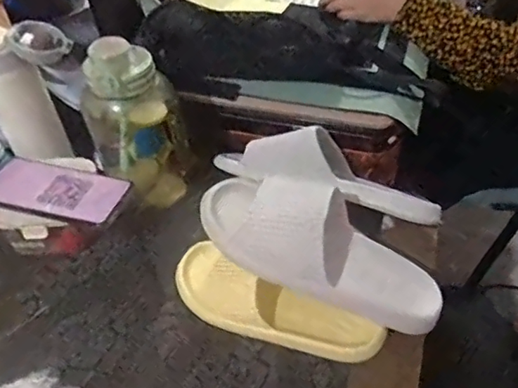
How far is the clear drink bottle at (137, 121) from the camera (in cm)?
66.0
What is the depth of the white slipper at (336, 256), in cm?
56.2
